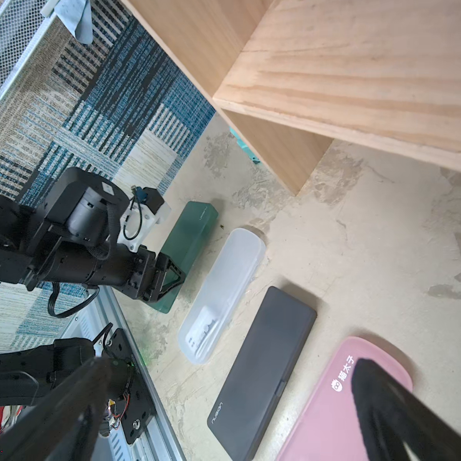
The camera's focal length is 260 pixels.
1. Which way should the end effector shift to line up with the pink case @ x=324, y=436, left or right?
Right for the pink case @ x=324, y=436.
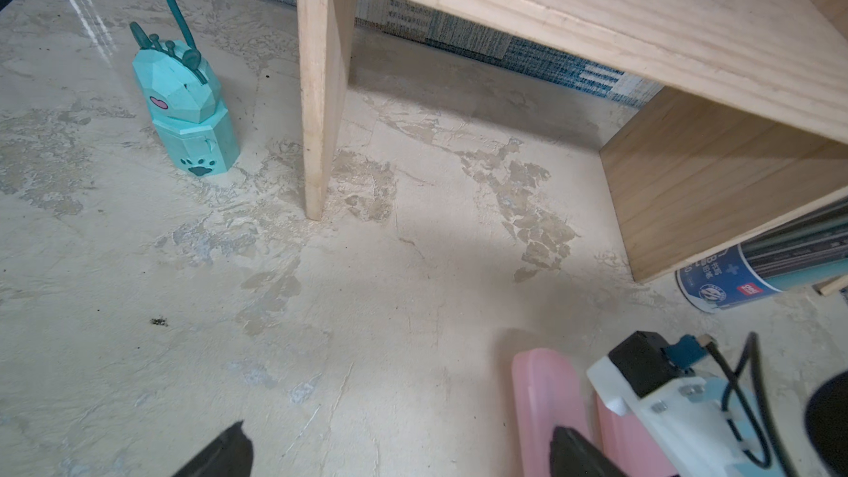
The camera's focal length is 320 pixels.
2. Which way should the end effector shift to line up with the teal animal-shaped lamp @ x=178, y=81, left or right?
Left for the teal animal-shaped lamp @ x=178, y=81.
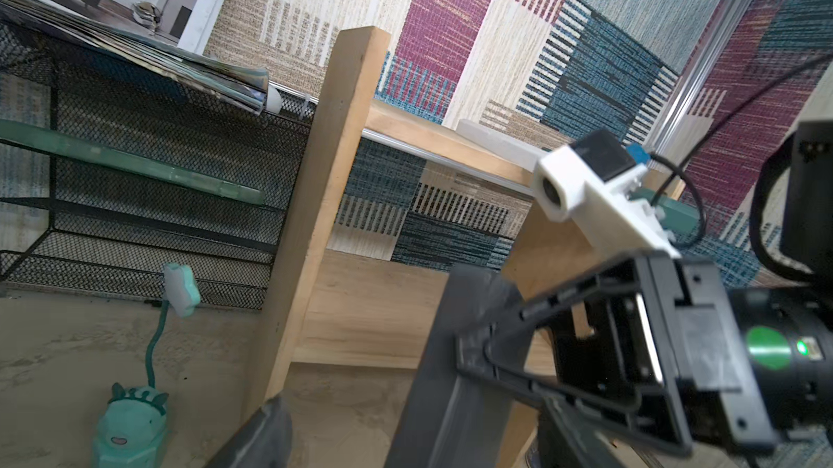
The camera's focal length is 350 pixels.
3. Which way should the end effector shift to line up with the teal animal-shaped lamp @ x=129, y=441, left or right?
Left for the teal animal-shaped lamp @ x=129, y=441.
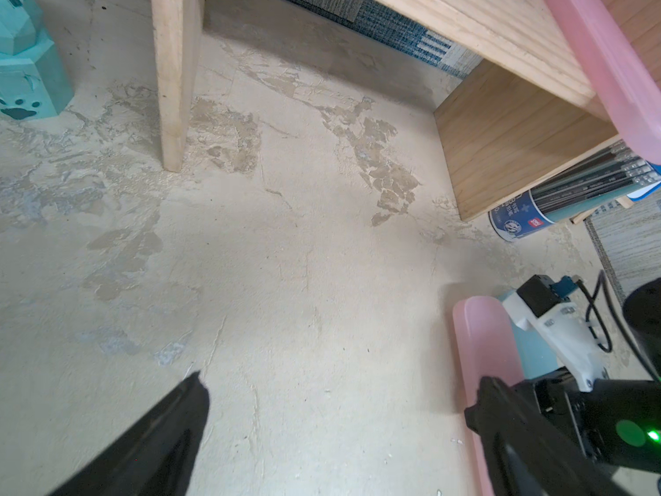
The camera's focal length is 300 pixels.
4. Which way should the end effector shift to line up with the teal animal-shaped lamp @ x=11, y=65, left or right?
Left for the teal animal-shaped lamp @ x=11, y=65.
